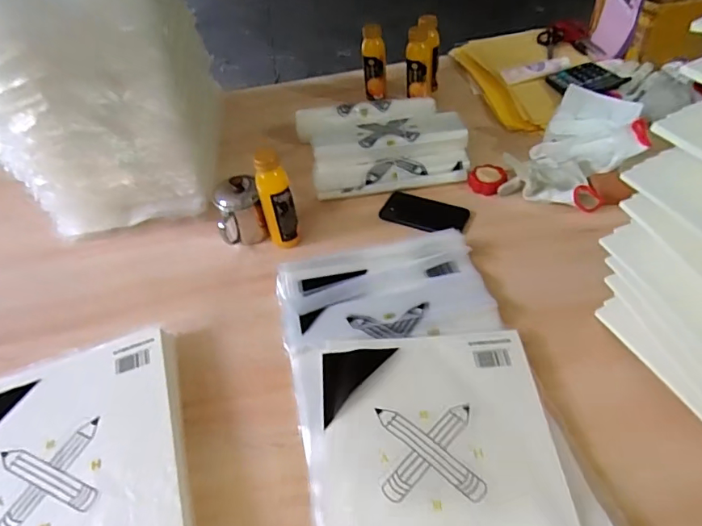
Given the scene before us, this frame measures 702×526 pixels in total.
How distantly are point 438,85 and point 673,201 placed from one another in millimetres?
753

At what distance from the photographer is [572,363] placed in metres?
0.644

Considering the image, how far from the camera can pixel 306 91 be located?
119.0 centimetres

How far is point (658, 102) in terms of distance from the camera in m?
0.918

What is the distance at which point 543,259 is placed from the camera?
75.5 centimetres

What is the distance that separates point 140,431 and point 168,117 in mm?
474

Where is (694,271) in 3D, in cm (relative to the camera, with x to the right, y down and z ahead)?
(32.2, 0.8, 45.3)

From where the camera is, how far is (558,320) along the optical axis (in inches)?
26.82

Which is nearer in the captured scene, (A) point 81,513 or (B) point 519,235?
(A) point 81,513

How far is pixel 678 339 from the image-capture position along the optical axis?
50.9 centimetres

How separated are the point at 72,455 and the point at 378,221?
0.555m

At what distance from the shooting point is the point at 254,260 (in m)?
0.820

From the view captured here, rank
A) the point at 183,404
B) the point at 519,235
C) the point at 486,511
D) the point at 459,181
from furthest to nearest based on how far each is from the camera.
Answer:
the point at 459,181 > the point at 519,235 > the point at 183,404 > the point at 486,511

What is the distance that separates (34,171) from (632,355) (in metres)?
0.934

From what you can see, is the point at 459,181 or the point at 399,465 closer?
the point at 399,465

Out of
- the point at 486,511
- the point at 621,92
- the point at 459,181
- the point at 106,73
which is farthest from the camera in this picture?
the point at 621,92

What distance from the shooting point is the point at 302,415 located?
0.599 metres

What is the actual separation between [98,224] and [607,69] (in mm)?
1082

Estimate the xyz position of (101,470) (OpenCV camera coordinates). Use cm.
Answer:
(-28.1, 23.4, 54.3)

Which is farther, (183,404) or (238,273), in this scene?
(238,273)

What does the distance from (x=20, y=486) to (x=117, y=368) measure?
0.158 metres

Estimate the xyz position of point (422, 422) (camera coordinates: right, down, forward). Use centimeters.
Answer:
(8.3, 18.3, 55.4)

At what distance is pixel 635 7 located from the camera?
103.3 centimetres
